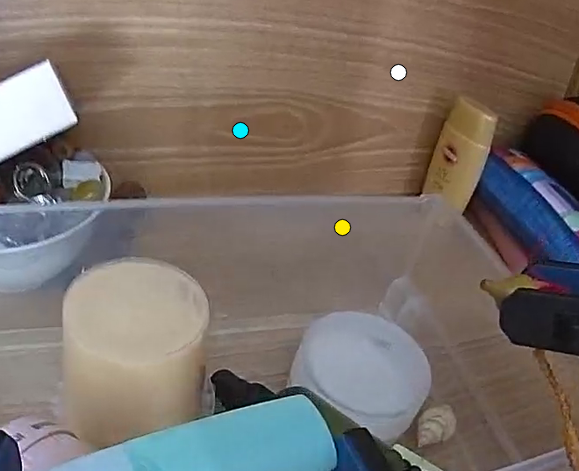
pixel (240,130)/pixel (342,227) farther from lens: pixel (240,130)
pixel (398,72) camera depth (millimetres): 383
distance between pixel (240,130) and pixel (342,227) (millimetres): 120
